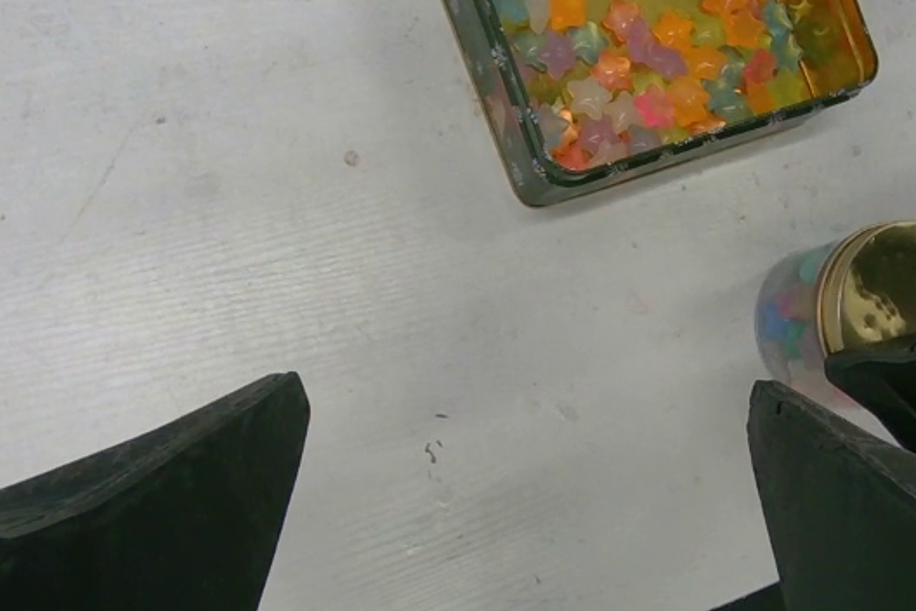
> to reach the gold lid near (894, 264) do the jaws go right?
yes
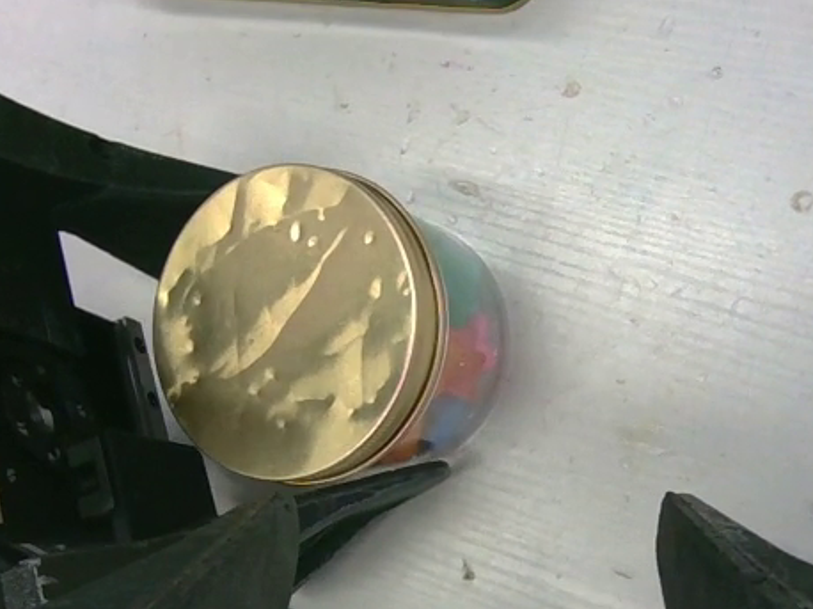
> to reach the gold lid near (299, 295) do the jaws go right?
no
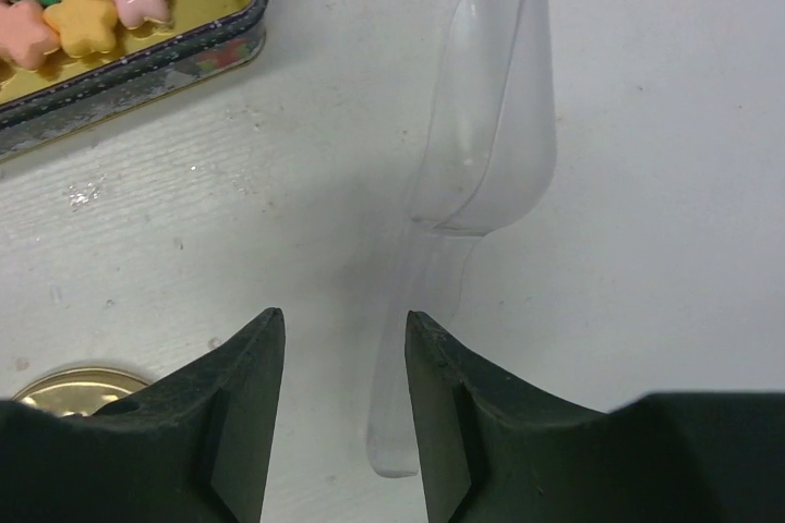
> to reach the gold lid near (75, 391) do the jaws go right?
no
